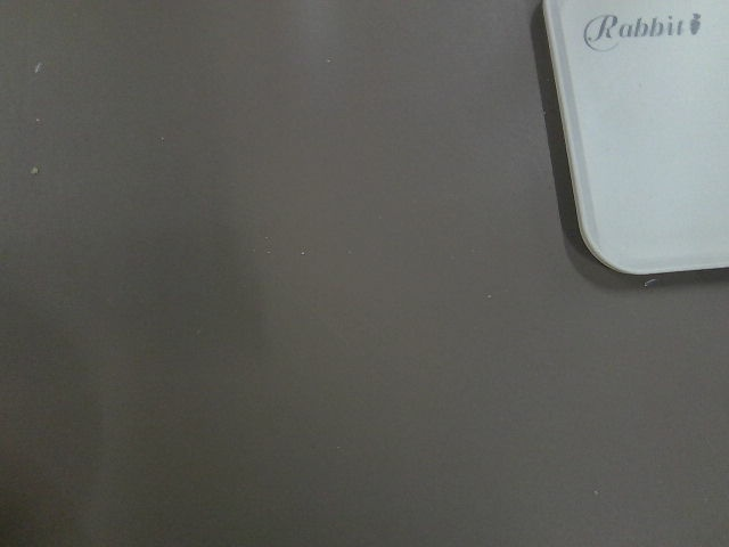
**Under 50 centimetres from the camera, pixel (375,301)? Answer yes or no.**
Yes.

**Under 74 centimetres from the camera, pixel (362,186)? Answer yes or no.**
Yes.

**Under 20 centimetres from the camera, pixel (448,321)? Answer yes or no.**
No.

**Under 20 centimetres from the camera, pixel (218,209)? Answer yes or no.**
No.

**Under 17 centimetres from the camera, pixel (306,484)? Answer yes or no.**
No.

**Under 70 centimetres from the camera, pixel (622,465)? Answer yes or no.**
Yes.

